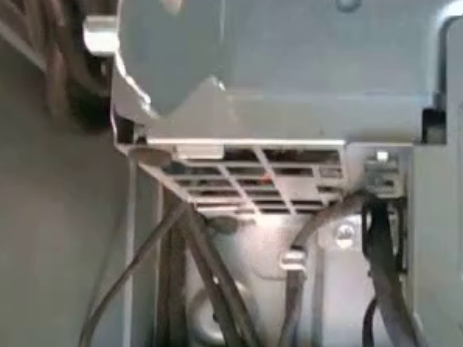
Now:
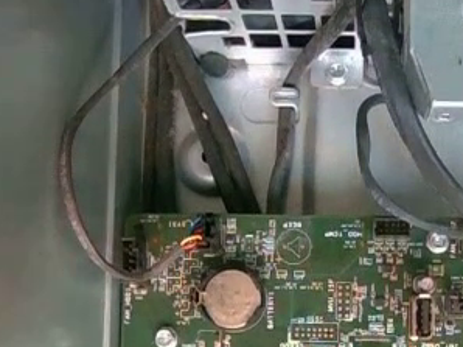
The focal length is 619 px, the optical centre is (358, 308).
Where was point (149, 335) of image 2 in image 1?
out of view
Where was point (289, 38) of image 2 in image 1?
[298, 210]
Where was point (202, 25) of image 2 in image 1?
[213, 204]
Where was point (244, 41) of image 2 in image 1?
[254, 211]
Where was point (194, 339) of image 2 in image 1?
out of view
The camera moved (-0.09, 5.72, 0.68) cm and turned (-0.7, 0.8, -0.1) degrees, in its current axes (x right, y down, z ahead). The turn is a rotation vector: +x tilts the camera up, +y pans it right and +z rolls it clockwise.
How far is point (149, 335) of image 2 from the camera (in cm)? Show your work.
Same point in image 1: out of view, so can't triangulate
Estimated depth ≈ 21.6 cm
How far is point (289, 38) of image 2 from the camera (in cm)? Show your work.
Same point in image 1: (298, 210)
Lens distortion: small
With the camera's turn undone = (298, 210) rotated by (0.7, -0.8, 0.1) degrees = (289, 202)
Shift in y = 202 − 38 = 164 px
Pixels from centre = 202 − 308 = -106 px
Depth = (focal length × move down − pixels from centre × move ahead) / shift = (619 × 5.72 − (-106) × 0.68) / 164 = (3540.68 − (-72.08)) / 164 = 3612.76 / 164 = 22.0 cm
